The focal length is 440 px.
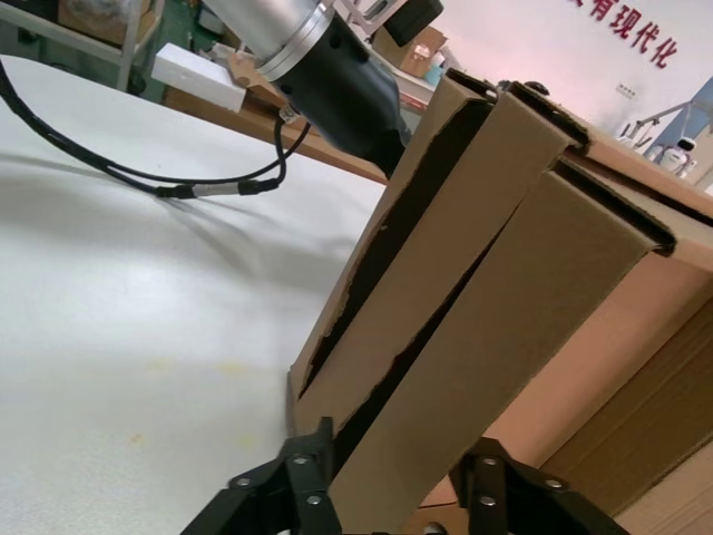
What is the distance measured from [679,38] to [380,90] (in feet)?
22.38

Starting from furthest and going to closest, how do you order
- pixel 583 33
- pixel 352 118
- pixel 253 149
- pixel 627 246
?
1. pixel 583 33
2. pixel 253 149
3. pixel 352 118
4. pixel 627 246

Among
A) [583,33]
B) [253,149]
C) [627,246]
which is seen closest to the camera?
[627,246]

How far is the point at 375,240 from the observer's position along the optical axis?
0.23 meters

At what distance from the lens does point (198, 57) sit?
61.51 inches

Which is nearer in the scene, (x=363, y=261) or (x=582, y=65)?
(x=363, y=261)

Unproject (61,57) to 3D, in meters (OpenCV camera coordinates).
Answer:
(-1.372, -0.982, 1.992)

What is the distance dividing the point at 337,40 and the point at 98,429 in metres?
0.30

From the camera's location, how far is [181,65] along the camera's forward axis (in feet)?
4.65

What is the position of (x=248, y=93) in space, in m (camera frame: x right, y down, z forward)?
(-0.416, -0.671, 1.647)

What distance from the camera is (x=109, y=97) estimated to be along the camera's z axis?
1.751 ft

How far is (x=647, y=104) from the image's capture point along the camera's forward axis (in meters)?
5.68

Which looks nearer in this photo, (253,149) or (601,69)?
(253,149)

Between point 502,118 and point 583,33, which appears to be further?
point 583,33

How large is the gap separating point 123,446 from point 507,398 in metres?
0.21

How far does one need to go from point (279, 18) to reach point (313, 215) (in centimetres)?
26.4

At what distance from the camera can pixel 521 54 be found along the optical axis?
5.05 metres

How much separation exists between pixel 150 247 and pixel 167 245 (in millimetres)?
15

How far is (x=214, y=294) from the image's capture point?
364 mm

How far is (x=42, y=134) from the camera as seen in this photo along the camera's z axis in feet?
1.30

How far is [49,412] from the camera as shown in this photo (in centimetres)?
23.9

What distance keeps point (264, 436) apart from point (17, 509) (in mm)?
130

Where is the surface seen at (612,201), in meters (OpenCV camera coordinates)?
(0.076, -0.021, 0.130)
